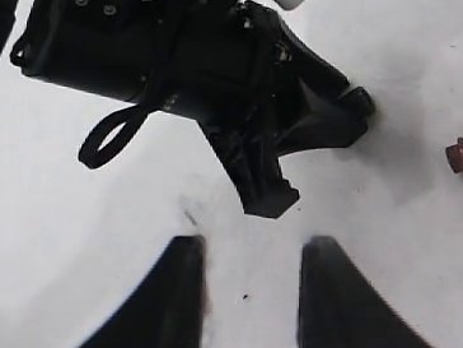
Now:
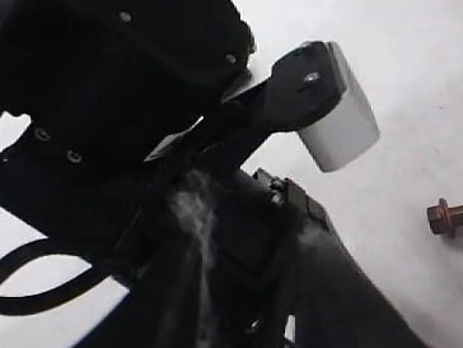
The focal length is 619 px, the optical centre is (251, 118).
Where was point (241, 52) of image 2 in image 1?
moved
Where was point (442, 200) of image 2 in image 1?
[460, 139]
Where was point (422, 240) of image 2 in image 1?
[442, 180]
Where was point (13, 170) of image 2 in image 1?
moved
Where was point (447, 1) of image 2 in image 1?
out of view
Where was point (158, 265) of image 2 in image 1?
on the gripper
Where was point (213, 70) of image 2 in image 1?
moved
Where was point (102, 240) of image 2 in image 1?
moved
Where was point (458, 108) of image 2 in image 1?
out of view
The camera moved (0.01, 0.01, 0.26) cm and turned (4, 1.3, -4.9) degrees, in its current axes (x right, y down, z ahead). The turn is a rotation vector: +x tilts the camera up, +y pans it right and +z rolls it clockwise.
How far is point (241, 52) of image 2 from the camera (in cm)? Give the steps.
Match in image 1: it moved, so can't triangulate
Estimated depth ~ 20.0 cm
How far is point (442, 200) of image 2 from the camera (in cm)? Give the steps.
Match in image 1: (460, 139)
Lens distortion: small
Without the rotation = (460, 139) rotated by (-4, -1.3, 4.9) degrees = (441, 199)
Disparity in x = 441 - 442 = -1 px, too small to triangulate
Estimated depth ~ 31.5 cm
